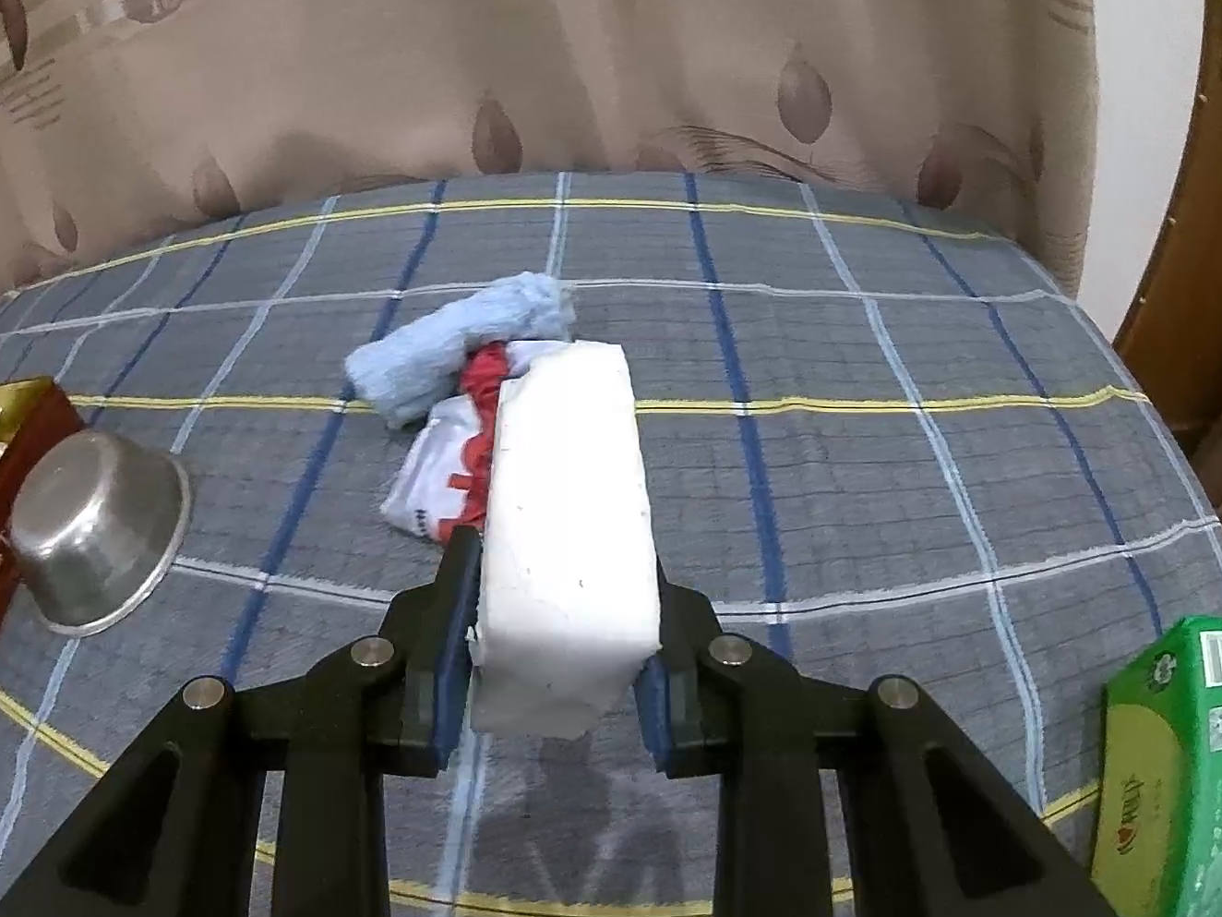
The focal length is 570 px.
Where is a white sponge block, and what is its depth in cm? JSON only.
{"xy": [565, 631], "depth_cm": 8.4}
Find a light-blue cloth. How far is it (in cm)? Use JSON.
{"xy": [401, 372], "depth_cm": 24.9}
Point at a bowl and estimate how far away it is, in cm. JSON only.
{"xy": [99, 518], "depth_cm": 19.6}
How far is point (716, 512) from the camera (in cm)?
22.4
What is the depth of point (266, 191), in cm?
46.8
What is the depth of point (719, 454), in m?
0.247
